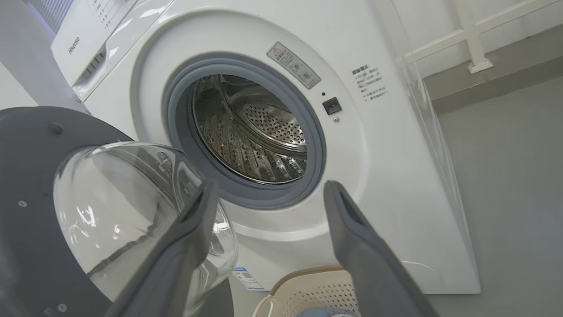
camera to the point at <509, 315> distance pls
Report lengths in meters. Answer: about 0.472 m
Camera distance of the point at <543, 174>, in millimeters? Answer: about 636 mm
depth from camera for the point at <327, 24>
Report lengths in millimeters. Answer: about 304 mm
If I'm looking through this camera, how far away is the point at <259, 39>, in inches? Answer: about 13.9 in
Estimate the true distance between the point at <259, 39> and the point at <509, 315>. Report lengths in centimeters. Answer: about 60.1 cm
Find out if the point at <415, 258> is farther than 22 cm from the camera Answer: yes
